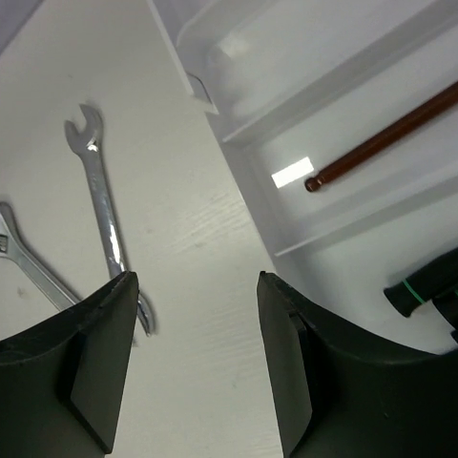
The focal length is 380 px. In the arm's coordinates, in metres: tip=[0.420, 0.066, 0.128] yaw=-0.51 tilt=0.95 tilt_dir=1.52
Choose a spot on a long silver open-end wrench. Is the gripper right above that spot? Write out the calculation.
Long silver open-end wrench: pixel (105, 211)
Where the gripper would land: (285, 254)
Error right in the picture: about -0.175 m
Error up in the picture: about 0.029 m
Picture right, in the arm's axes = (cos(yaw), sin(yaw)) = (cos(-0.51), sin(-0.51)) = (0.873, -0.488)
Picture up, in the arm's axes = (-sin(yaw), cos(yaw)) = (0.488, 0.873)
Move = error right * picture right + error up * picture up = -0.175 * (0.873, -0.488) + 0.029 * (0.488, 0.873) = (-0.139, 0.111) m
New position = tip + move = (0.420, 0.066) + (-0.139, 0.111) = (0.281, 0.177) m
Length of the move = sqrt((-0.139)^2 + 0.111^2) = 0.178 m
Lined up (within 0.02 m)? 0.178 >= 0.02, so no
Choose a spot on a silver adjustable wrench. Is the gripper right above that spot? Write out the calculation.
Silver adjustable wrench: pixel (29, 259)
Where the gripper would land: (285, 254)
Error right in the picture: about -0.286 m
Error up in the picture: about -0.020 m
Picture right, in the arm's axes = (cos(yaw), sin(yaw)) = (cos(-0.51), sin(-0.51)) = (0.873, -0.488)
Picture up, in the arm's axes = (-sin(yaw), cos(yaw)) = (0.488, 0.873)
Move = error right * picture right + error up * picture up = -0.286 * (0.873, -0.488) + (-0.020) * (0.488, 0.873) = (-0.259, 0.122) m
New position = tip + move = (0.420, 0.066) + (-0.259, 0.122) = (0.161, 0.188) m
Length of the move = sqrt((-0.259)^2 + 0.122^2) = 0.286 m
Lined up (within 0.02 m)? 0.286 >= 0.02, so no
